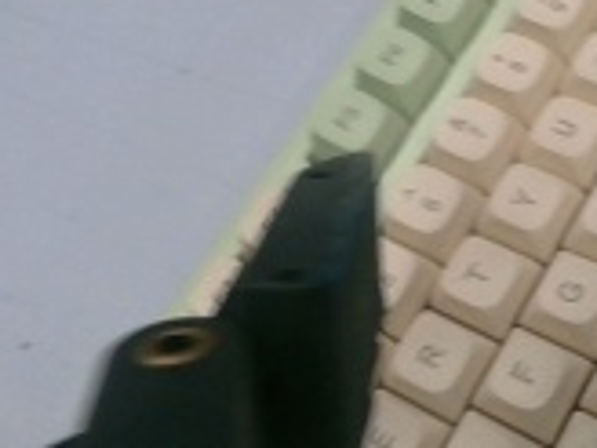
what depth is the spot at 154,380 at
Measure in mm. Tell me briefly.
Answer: 76 mm.
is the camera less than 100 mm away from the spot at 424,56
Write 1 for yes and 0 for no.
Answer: 0
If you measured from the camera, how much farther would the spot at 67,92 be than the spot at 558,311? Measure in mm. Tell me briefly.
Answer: About 156 mm.
